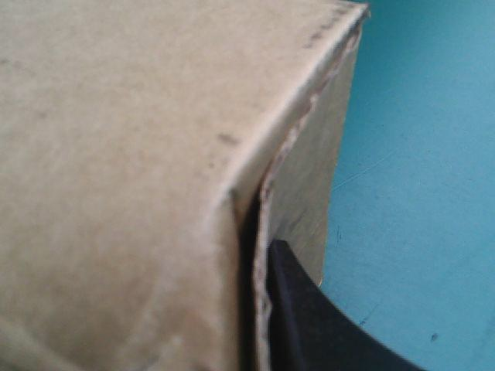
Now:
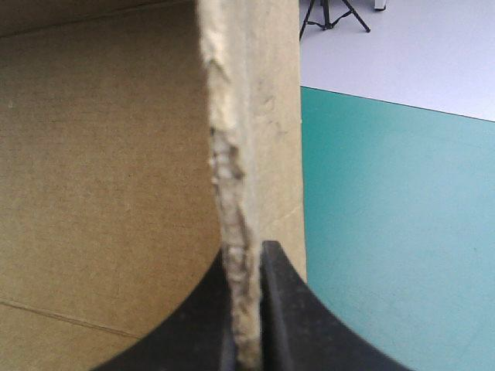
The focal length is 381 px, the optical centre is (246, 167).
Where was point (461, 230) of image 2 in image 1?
out of view
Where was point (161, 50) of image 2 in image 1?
out of view
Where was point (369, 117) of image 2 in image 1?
out of view
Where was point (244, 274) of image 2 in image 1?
moved
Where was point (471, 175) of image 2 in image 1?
out of view
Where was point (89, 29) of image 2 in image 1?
out of view
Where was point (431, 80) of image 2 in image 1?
out of view
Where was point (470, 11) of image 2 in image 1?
out of view
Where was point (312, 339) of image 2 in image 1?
on the gripper
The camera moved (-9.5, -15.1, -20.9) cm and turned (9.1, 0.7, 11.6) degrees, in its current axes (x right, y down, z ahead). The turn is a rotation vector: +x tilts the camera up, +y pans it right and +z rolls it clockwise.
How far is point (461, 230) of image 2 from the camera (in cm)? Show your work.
Match in image 1: out of view, so can't triangulate
Depth ≈ 50.4 cm
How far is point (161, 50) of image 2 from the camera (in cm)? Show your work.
Match in image 1: out of view, so can't triangulate
Depth ≈ 19.0 cm
